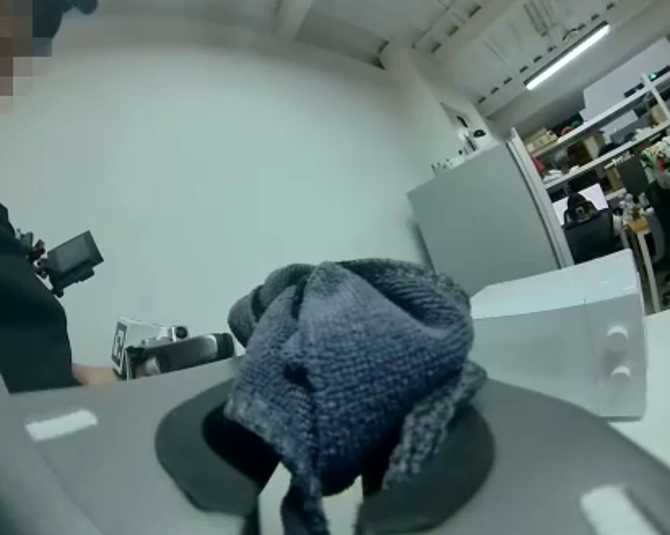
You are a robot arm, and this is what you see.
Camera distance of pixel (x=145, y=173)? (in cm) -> 68.6 cm.
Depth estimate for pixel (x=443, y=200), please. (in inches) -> 40.0 in.
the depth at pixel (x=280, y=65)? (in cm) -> 108.6 cm.
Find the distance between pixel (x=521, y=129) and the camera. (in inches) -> 105.8 in.
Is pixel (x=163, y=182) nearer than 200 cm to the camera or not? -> Yes.
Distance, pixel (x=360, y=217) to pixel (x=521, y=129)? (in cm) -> 346.5 cm.
